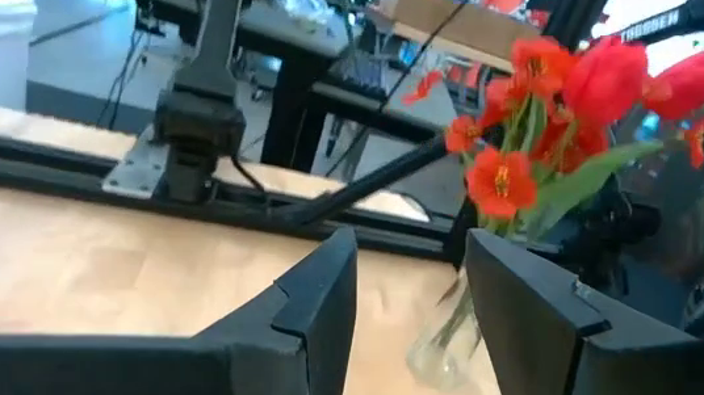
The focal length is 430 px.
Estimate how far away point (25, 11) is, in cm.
168.1
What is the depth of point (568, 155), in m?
0.265
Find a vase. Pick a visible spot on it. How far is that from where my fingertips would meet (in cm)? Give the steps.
Where the fingertips would meet: pixel (411, 256), depth: about 11.0 cm
Vase: pixel (440, 353), depth: about 39.5 cm
Forward = object depth - fingertip depth = 39.5 - 11.0 = 28.5 cm
Right of the fingertips: about 5.3 cm
Down from the fingertips: about 14.1 cm
Total distance = sqrt(forward^2 + right^2 + down^2) = sqrt(28.5^2 + 5.3^2 + 14.1^2) = 32.2 cm
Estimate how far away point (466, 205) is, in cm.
55.4
